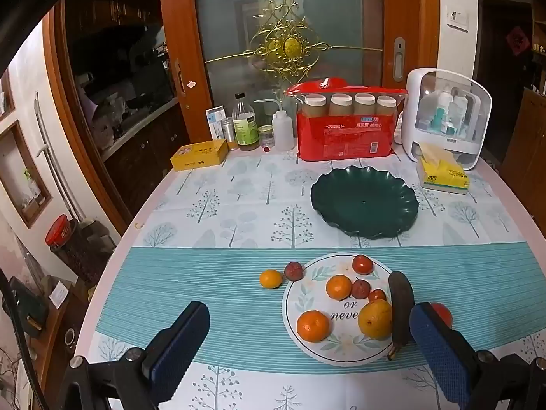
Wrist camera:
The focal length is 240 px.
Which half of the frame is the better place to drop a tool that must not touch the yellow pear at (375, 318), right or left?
left

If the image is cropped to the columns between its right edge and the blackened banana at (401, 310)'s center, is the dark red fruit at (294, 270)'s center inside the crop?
no

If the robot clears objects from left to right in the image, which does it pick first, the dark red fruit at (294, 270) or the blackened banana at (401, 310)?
the dark red fruit

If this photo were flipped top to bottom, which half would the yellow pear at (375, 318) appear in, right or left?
right

